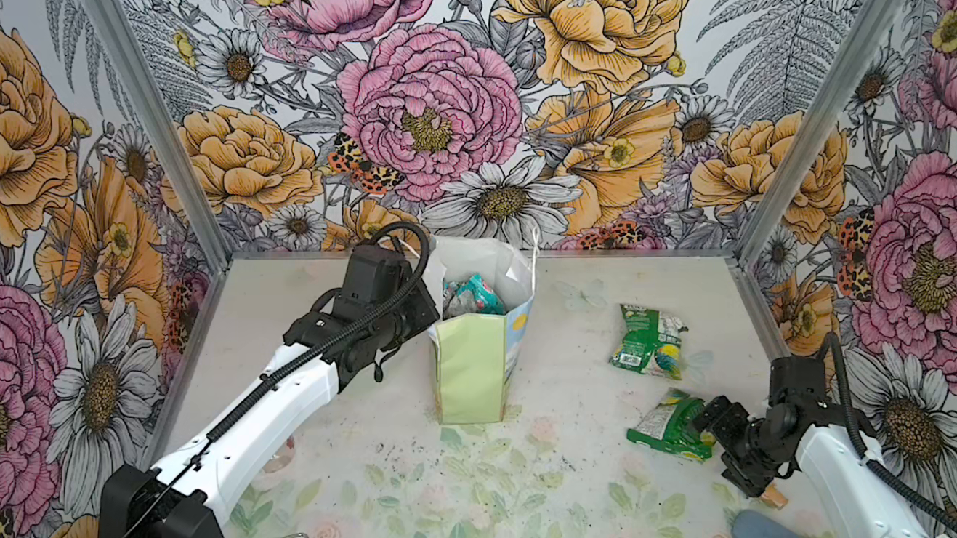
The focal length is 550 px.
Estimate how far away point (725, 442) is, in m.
0.761
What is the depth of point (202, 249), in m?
1.212
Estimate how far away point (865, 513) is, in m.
0.477
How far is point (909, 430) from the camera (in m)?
0.833
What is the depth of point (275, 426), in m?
0.503
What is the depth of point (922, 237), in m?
0.807
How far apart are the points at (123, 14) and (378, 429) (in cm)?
78.7
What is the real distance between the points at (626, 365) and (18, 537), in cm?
94.7
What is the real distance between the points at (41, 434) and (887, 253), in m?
1.273
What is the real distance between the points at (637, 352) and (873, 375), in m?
0.370
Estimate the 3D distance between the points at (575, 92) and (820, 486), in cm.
72.9
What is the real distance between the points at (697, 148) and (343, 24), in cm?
69.2
